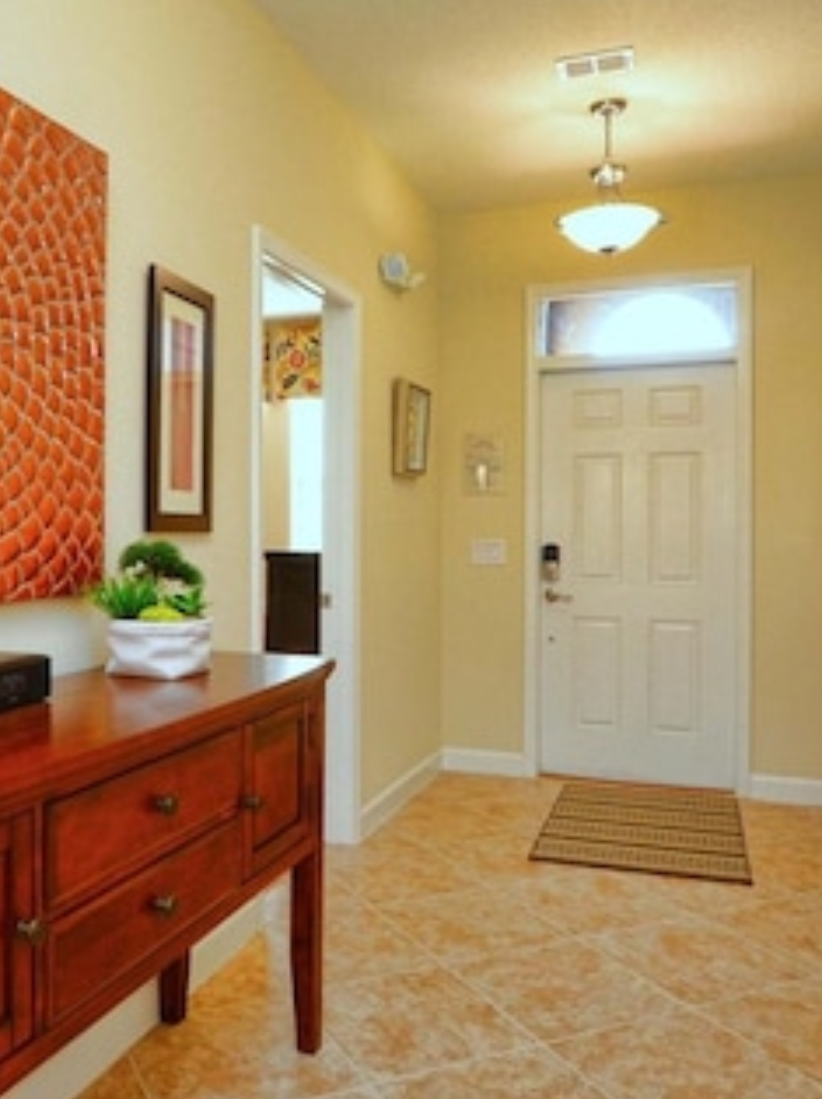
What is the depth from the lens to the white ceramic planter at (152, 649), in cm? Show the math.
Opposite edges: (107, 650), (212, 648)
True size across the line of sight ≈ 21.0 cm
Apparent size = √((212 - 107)² + (650 - 648)²) = 105 px
Focal length ≈ 1040 px
Distance from the camera = focal length × true size / apparent size = 1040 × 21.0 / 105 = 208.0 cm
